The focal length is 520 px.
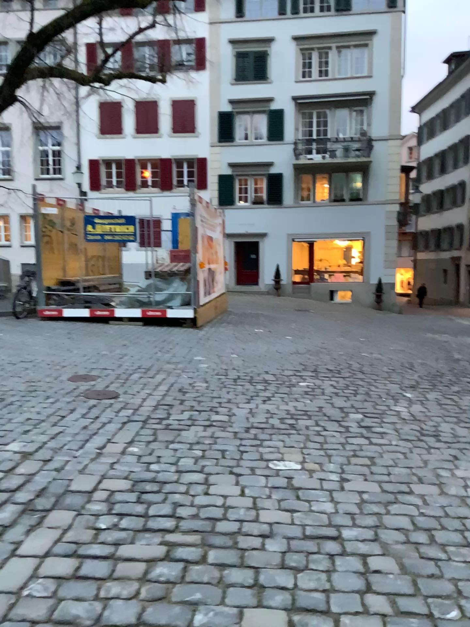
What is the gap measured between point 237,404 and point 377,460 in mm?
1504

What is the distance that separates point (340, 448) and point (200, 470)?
1018mm

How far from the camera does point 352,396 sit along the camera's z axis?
4.80 meters

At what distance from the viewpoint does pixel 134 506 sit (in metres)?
2.67

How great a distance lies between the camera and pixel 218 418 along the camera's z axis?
413 cm

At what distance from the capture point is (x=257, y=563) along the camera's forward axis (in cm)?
219

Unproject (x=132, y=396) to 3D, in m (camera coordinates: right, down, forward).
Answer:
(-0.91, 0.80, 4.62)

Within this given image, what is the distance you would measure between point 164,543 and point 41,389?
2837mm

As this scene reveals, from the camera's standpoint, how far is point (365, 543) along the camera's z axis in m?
2.36

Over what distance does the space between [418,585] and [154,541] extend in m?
1.14

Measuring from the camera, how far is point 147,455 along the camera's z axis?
3338 mm

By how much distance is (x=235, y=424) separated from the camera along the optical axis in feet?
13.2

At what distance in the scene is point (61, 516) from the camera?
8.38 feet

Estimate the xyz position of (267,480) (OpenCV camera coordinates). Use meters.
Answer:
(0.19, 1.01, 3.02)

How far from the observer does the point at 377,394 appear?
4867mm

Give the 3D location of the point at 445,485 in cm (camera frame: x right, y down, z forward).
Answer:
(121, 102, 297)

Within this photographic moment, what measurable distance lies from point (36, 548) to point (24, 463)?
0.99 metres
